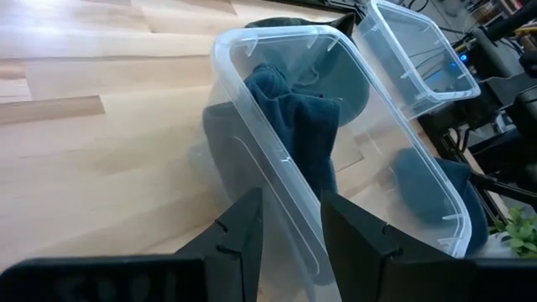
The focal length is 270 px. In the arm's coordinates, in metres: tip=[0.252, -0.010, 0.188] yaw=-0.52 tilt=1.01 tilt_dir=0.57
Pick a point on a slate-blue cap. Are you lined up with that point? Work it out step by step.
Slate-blue cap: at (294, 126)
Spot straight below the gripper: (158, 256)
Gap right in the picture ≈ 0.034 m
Gap up in the picture ≈ 0.070 m
Picture right, in the arm's axes = (cos(yaw), sin(yaw)) = (cos(-0.52), sin(-0.52)) = (0.868, -0.497)
Picture up, in the arm's axes = (-sin(yaw), cos(yaw)) = (0.497, 0.868)
Move = gap right * picture right + gap up * picture up = 0.034 * (0.868, -0.497) + 0.070 * (0.497, 0.868) = (0.064, 0.044) m
New position = tip + move = (0.252, -0.010) + (0.064, 0.044) = (0.316, 0.034) m
Length of the move = sqrt(0.064^2 + 0.044^2) = 0.078 m
Lined up (within 0.02 m)? 0.078 >= 0.02, so no
